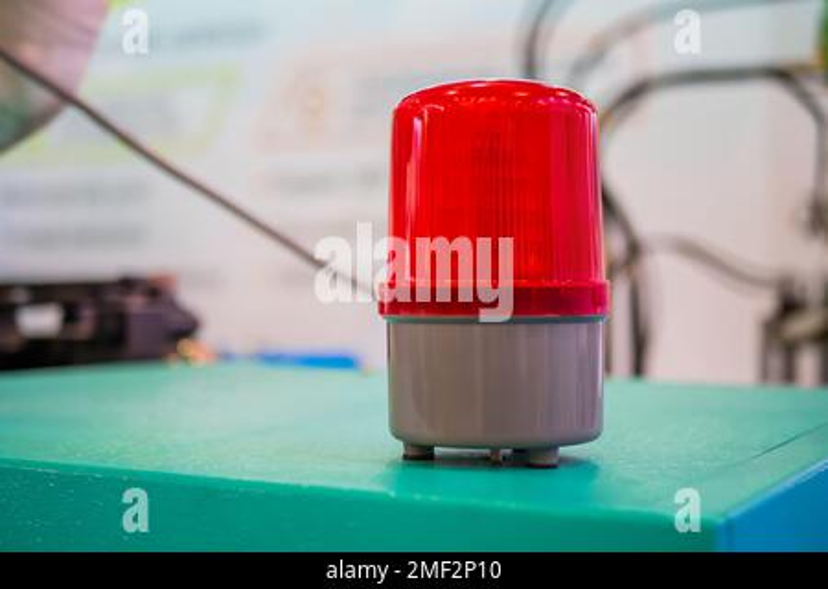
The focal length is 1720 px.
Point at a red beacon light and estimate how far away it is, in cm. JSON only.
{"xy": [494, 269], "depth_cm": 73.5}
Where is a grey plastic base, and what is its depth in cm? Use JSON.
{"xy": [495, 385], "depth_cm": 73.4}
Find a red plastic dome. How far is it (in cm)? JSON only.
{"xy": [501, 194], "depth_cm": 73.2}
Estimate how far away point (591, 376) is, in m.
0.754
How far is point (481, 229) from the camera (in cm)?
73.2
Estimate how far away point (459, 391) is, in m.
0.738
